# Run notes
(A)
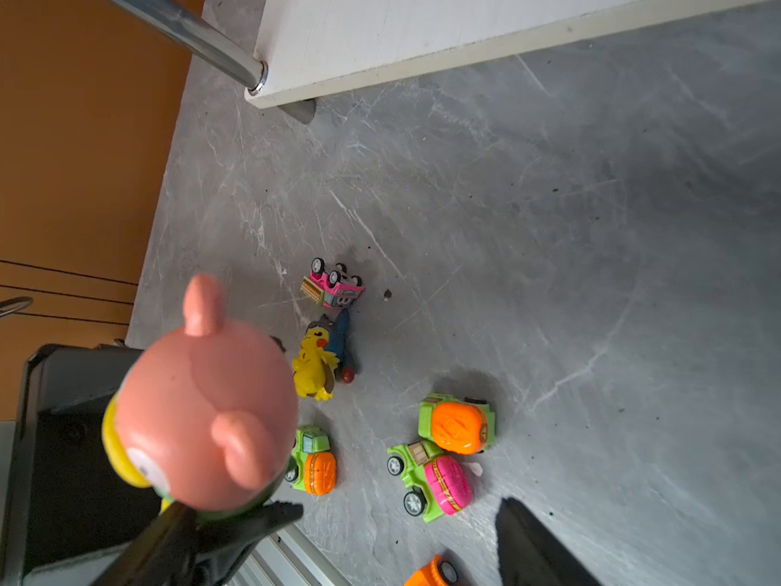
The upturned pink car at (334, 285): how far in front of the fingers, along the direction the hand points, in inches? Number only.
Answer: 8.9
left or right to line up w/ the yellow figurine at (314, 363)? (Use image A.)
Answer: left
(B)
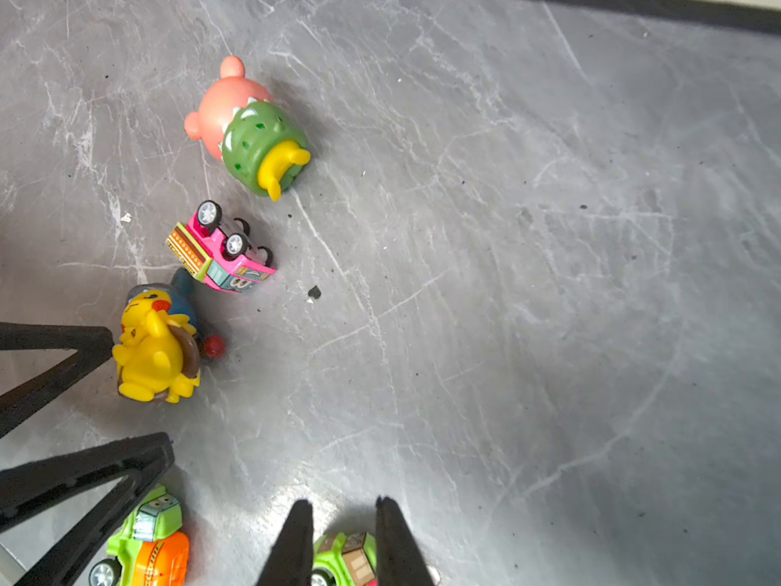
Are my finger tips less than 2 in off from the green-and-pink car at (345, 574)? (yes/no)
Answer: no
